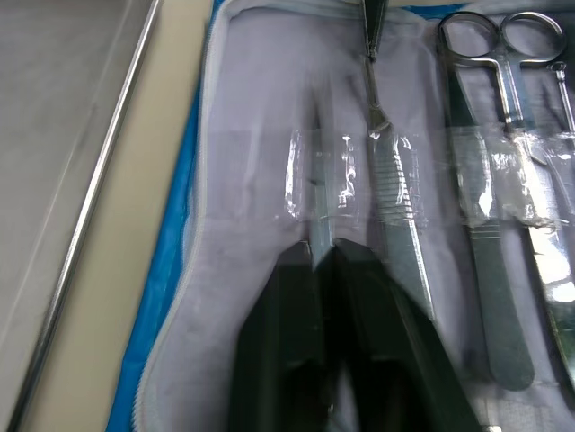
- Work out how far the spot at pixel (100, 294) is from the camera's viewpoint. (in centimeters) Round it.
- Looks like 11 cm.
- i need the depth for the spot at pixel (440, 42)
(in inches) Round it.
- Maybe 5 in.
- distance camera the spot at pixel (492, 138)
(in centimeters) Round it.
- The camera is 12 cm from the spot at pixel (492, 138).
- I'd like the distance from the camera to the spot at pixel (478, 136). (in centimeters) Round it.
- I'd say 12 cm.
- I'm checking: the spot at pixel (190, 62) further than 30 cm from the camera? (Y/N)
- N
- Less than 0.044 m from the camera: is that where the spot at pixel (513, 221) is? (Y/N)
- N
